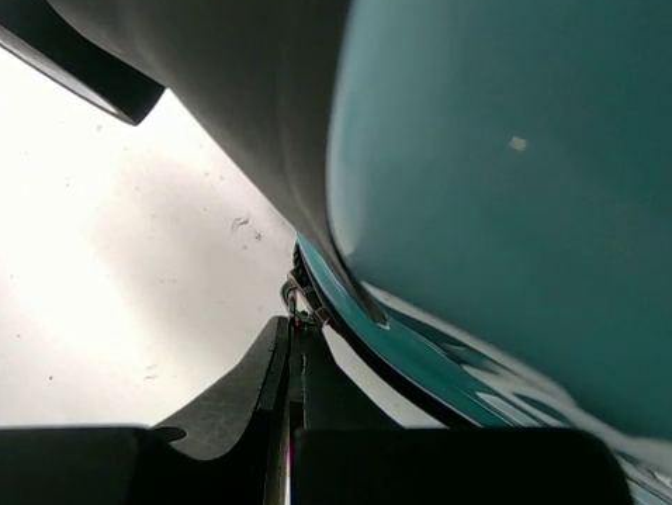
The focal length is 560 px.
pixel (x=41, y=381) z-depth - 28.1 cm
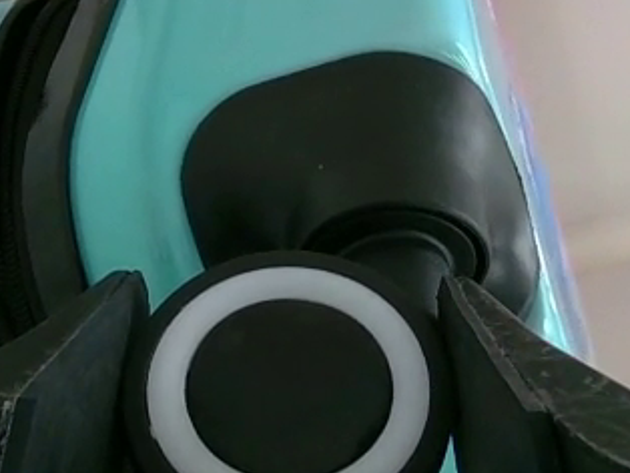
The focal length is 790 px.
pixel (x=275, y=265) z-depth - 13.1 cm
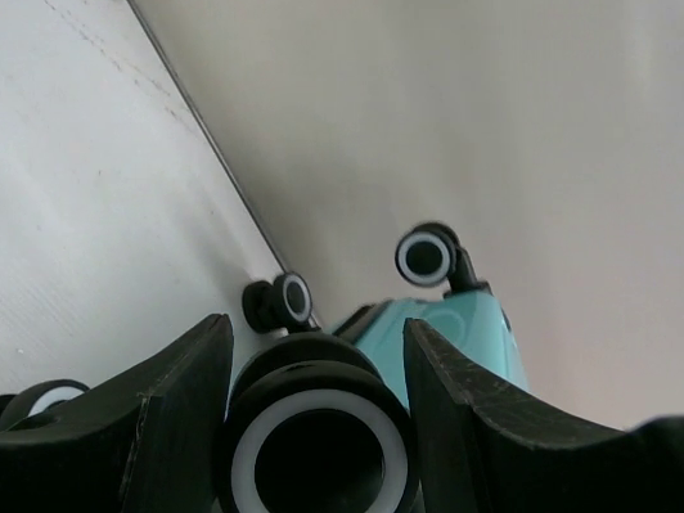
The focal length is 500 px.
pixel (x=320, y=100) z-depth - 51.5 cm
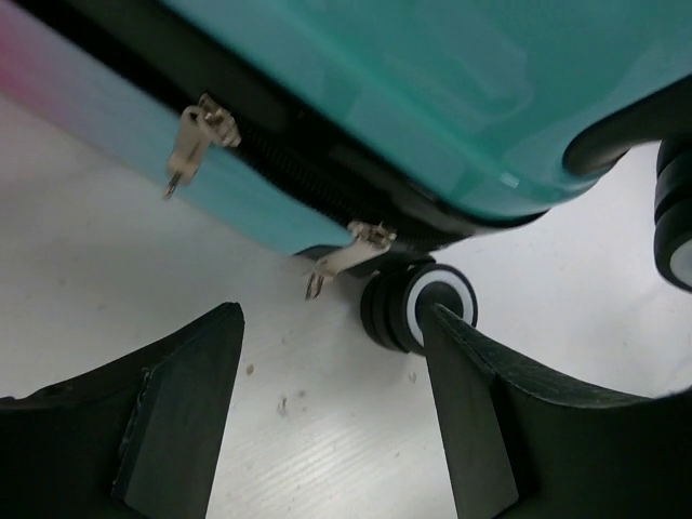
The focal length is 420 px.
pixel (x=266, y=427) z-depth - 22.7 cm
